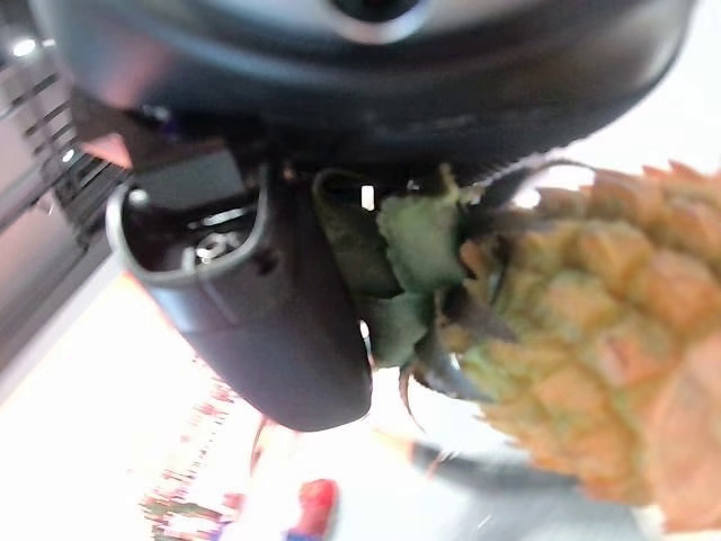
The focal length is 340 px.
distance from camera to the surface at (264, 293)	6.0 cm
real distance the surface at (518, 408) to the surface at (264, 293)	7.0 cm
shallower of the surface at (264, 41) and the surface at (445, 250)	The surface at (264, 41)
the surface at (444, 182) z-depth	7.2 cm
